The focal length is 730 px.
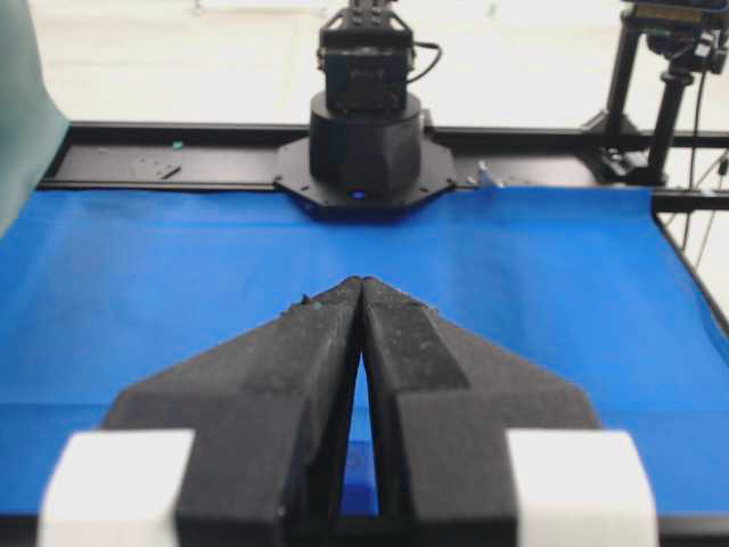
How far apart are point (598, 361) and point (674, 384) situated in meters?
0.06

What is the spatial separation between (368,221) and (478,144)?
256mm

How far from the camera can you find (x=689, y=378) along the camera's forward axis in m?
0.56

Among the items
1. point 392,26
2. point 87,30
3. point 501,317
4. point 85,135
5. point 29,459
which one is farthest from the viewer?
point 87,30

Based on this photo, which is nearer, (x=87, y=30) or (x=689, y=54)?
(x=689, y=54)

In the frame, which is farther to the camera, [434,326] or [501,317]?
[501,317]

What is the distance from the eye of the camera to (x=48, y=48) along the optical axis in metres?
3.01

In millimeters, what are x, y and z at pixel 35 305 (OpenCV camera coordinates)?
(-276, 32, 631)

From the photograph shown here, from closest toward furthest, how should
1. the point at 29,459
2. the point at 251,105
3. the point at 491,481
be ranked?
the point at 491,481, the point at 29,459, the point at 251,105

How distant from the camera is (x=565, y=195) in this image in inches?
30.23

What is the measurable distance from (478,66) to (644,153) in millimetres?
1935

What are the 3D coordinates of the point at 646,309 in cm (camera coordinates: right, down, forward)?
(26.0, 3.6, 63.9)

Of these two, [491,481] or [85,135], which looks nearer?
[491,481]

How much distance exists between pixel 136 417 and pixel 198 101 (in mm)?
2568

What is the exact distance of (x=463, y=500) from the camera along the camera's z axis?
0.277 feet

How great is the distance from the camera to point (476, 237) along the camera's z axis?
734 mm

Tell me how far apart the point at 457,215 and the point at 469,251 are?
0.205 feet

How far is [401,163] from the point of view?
76.6 cm

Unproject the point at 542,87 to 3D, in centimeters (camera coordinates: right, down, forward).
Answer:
(67.9, -64.7, 257.7)

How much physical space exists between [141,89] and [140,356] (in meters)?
2.25

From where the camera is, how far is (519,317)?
627 millimetres

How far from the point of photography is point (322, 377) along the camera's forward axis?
107 mm

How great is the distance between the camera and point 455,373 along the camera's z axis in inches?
3.92
